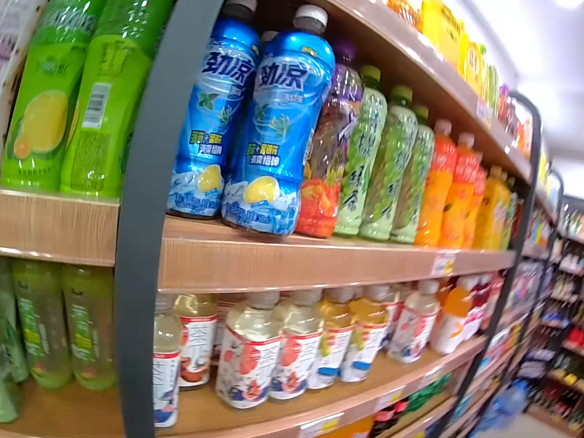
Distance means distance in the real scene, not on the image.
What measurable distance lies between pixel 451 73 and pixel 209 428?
539 millimetres

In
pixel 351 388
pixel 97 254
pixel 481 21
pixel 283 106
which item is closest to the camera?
pixel 97 254

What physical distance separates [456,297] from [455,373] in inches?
16.88

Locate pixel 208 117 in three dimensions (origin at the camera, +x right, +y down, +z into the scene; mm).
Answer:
(-66, -81, 225)

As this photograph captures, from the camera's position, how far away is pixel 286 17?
25.0 cm

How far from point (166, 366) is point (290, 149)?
22.8 centimetres

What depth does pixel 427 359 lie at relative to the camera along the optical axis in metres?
0.56

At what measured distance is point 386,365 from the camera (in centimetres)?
54.7

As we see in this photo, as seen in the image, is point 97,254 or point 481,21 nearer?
point 97,254

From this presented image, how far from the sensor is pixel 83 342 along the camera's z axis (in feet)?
0.84

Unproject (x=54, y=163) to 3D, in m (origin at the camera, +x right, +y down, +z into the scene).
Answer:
(-0.180, -0.044, 0.175)

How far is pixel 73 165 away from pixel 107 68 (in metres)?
0.07

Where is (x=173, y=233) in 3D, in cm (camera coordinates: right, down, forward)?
(-9.1, 1.0, 22.0)

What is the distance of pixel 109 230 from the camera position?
6.71 inches

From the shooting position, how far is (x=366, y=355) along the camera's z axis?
17.15 inches

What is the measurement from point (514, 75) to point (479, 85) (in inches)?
62.86

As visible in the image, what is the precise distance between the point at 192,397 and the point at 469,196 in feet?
1.78

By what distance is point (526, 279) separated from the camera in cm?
101.5

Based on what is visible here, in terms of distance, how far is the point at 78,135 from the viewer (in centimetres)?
16.7

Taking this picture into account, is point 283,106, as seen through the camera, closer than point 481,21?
Yes

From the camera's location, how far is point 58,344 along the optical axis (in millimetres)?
247

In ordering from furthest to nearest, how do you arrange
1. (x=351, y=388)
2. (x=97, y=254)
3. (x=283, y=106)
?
(x=351, y=388) → (x=283, y=106) → (x=97, y=254)
